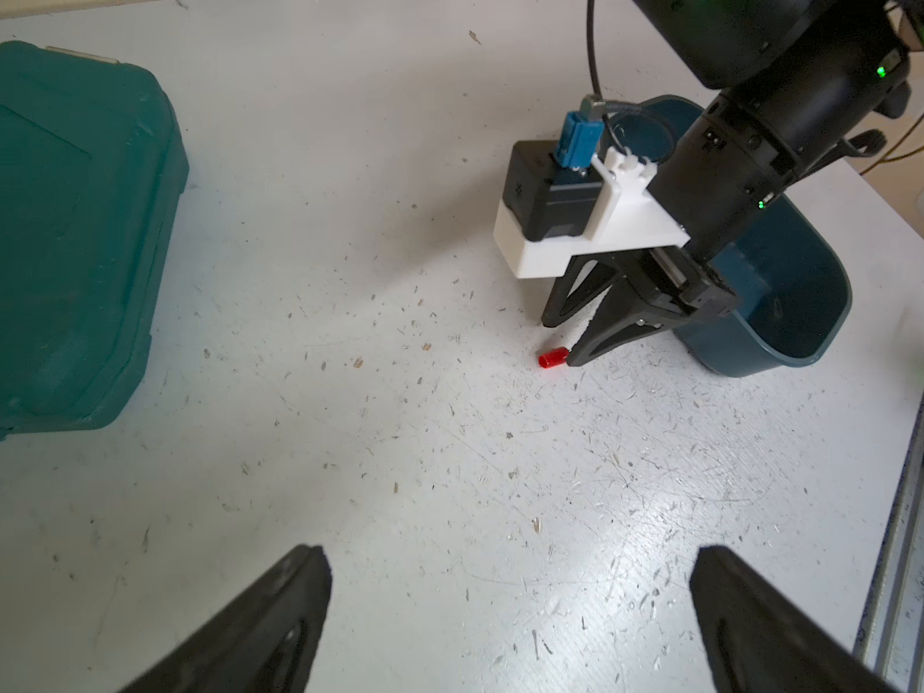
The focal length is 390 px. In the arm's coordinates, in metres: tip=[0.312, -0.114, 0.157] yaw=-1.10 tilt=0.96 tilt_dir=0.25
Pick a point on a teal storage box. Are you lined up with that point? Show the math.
Teal storage box: pixel (72, 155)
Where the gripper would land if it went straight down: (437, 553)
Error right in the image ~ -0.197 m
Error up in the image ~ 0.166 m
Image right, in the arm's axes = (cos(yaw), sin(yaw)) = (cos(-1.10), sin(-1.10)) = (0.454, -0.891)
Image up, in the arm's axes = (-sin(yaw), cos(yaw)) = (0.891, 0.454)
Move = error right * image right + error up * image up = -0.197 * (0.454, -0.891) + 0.166 * (0.891, 0.454) = (0.058, 0.251) m
Goal = tip + move = (0.312, -0.114) + (0.058, 0.251) = (0.370, 0.137) m
Length of the move = sqrt(0.058**2 + 0.251**2) = 0.258 m
Lined up (within 0.02 m)? 0.258 >= 0.02, so no
